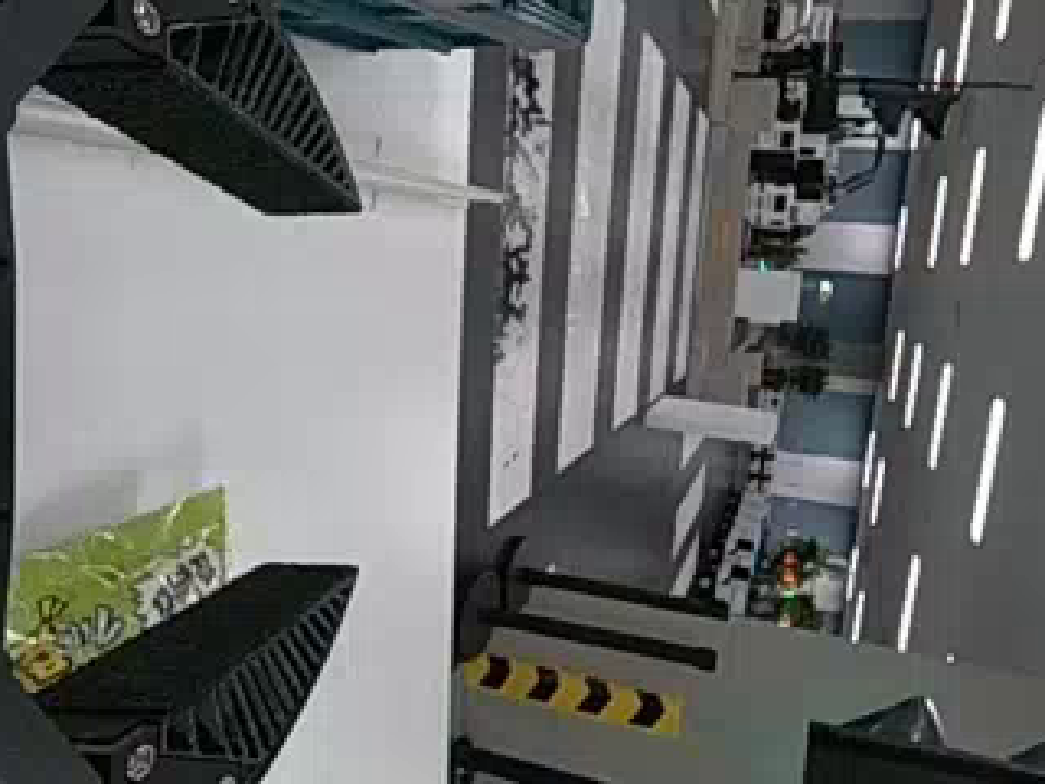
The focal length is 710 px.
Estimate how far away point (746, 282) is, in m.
8.562
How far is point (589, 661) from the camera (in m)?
2.617
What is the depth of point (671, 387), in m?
5.925
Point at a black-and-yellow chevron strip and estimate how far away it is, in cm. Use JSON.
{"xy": [569, 694], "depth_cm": 245.5}
